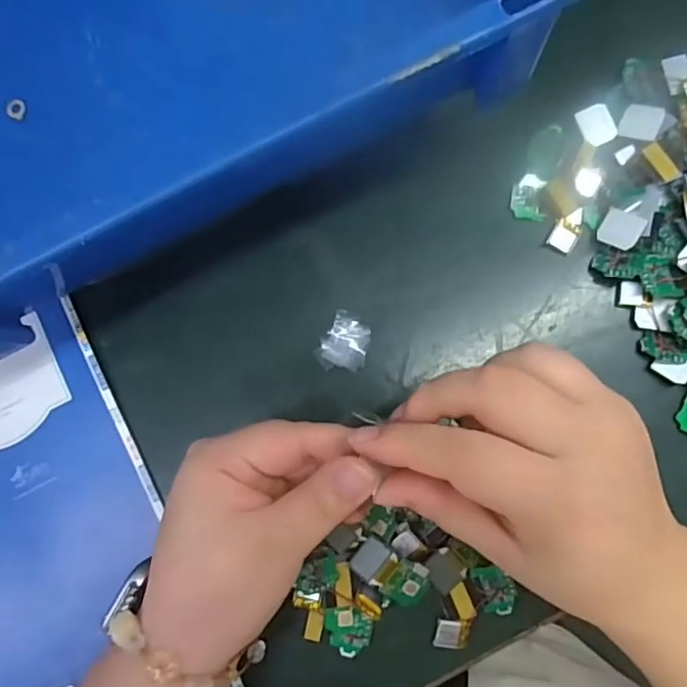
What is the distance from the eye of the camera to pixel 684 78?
0.320 meters

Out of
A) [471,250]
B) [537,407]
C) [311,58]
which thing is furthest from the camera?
[471,250]

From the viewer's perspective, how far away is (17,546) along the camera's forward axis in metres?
0.318

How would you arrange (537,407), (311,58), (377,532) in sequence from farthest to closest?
(377,532) > (311,58) > (537,407)

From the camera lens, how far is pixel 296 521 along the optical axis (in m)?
0.218

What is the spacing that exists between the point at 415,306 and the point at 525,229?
7.5cm

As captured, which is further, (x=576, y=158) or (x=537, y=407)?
(x=576, y=158)

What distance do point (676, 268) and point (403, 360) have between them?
0.150 metres

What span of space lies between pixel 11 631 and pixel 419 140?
1.152ft

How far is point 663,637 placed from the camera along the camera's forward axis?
214 millimetres

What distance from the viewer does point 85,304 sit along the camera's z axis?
1.090ft

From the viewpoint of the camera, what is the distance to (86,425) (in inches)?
12.61

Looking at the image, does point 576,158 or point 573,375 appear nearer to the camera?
point 573,375

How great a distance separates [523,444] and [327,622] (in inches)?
6.43

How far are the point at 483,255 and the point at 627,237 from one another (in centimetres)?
7.4

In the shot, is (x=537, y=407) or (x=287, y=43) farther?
(x=287, y=43)

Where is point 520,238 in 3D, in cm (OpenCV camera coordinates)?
(9.9, -5.9, 32.4)

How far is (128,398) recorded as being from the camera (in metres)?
0.326

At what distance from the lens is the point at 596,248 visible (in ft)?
1.034

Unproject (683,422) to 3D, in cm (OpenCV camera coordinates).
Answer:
(17.9, 4.2, 30.4)

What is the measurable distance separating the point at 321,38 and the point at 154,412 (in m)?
0.211

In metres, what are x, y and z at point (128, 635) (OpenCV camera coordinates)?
(-0.086, 0.116, 0.230)

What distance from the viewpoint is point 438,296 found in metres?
0.327
